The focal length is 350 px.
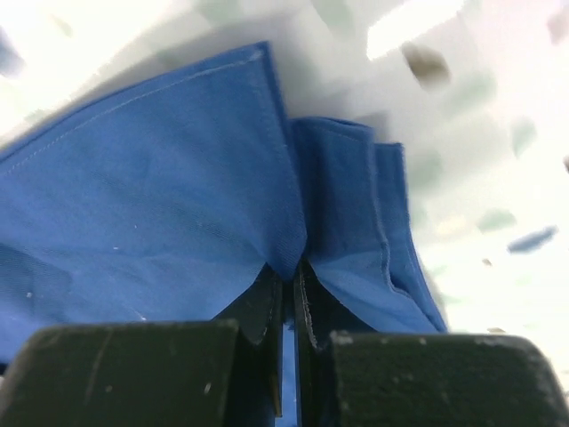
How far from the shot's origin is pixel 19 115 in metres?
0.104

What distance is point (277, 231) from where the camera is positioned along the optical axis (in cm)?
12.3

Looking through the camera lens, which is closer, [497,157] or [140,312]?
[497,157]

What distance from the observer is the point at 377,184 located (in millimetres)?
116

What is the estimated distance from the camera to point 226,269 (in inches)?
5.54

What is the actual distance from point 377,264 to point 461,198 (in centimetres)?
3.9

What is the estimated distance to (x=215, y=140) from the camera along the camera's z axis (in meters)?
0.105

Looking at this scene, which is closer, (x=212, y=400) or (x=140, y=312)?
(x=212, y=400)

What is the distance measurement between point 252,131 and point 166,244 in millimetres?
61

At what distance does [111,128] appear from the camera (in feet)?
0.340

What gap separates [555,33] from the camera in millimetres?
85

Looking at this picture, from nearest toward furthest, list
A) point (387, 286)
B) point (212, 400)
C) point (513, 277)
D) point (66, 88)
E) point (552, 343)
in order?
point (212, 400)
point (66, 88)
point (387, 286)
point (513, 277)
point (552, 343)

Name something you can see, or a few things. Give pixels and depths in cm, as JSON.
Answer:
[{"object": "cloth", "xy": [160, 196], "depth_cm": 12.1}]

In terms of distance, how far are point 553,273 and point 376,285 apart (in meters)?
0.086

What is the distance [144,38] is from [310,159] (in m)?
0.056

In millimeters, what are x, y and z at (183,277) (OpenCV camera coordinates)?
(-46, 25, 149)

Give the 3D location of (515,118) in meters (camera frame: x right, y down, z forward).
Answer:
(0.066, -0.030, 0.102)

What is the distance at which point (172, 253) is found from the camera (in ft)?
0.458
